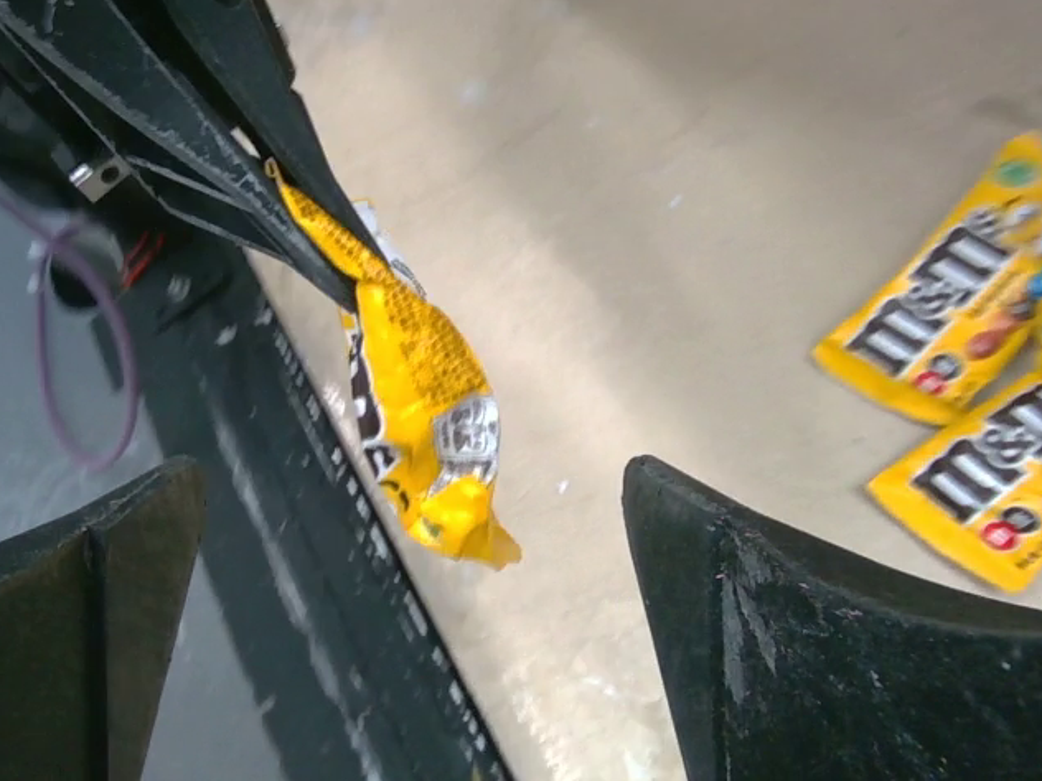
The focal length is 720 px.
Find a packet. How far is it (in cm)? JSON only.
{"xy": [924, 345], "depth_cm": 31.2}
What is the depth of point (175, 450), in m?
0.465
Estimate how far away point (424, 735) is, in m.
0.369
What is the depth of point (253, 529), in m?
0.430
